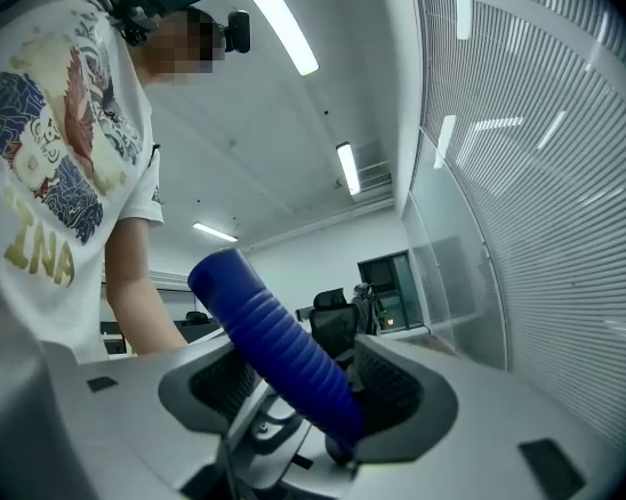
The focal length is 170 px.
The depth of the spot at (199, 191) is 3.03 meters.
The picture puts the spot at (280, 97) at a depth of 1.90 meters.
For the spot at (163, 127) versus the spot at (181, 293), the deeper object is the spot at (181, 293).
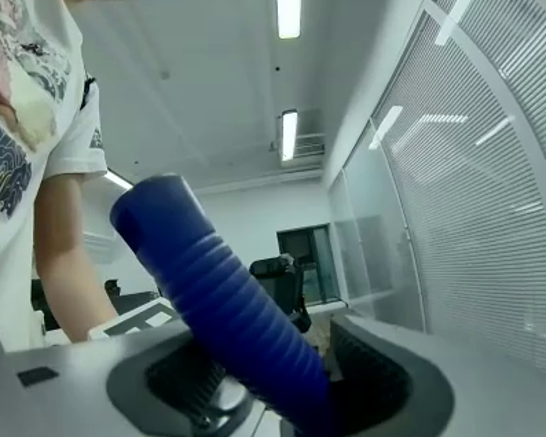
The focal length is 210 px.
The depth of the spot at (204, 58) is 2.18 meters.
The picture puts the spot at (138, 138) at a depth of 3.16 meters.
For the spot at (244, 199) versus the spot at (134, 81), the deeper object is the spot at (244, 199).
